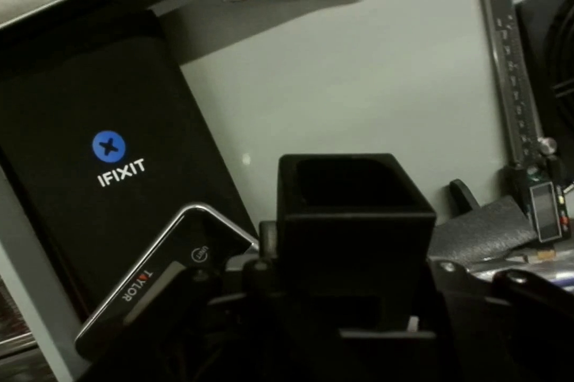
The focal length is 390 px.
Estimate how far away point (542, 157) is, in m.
0.268
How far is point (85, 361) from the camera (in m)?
0.282
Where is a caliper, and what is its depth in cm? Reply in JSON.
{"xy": [513, 90], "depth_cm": 26.4}
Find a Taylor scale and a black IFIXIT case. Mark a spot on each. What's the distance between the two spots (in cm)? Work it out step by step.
Taylor scale: at (205, 234), depth ≈ 25.9 cm
Black IFIXIT case: at (78, 106), depth ≈ 24.8 cm
Difference in the image plane ≈ 11.4 cm
Depth difference = 25.9 - 24.8 = 1.1 cm
Distance = √(difference in the image plane² + depth difference²) = √(11.4² + 1.1²) = 11.5 cm
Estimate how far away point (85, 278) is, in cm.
27.8
